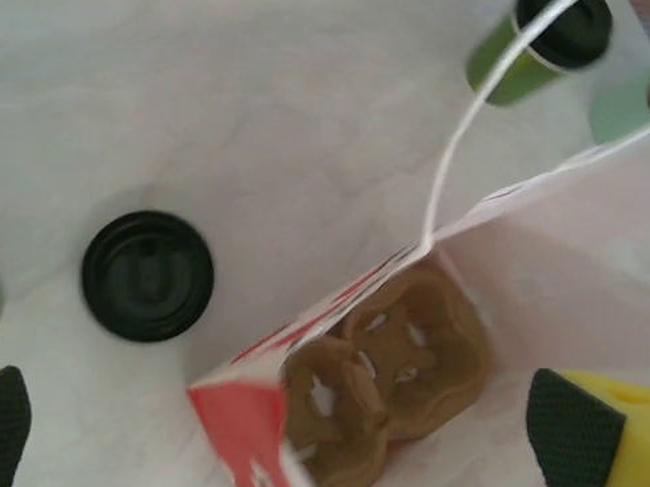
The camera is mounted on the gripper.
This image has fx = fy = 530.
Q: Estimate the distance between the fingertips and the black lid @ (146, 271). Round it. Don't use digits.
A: twelve inches
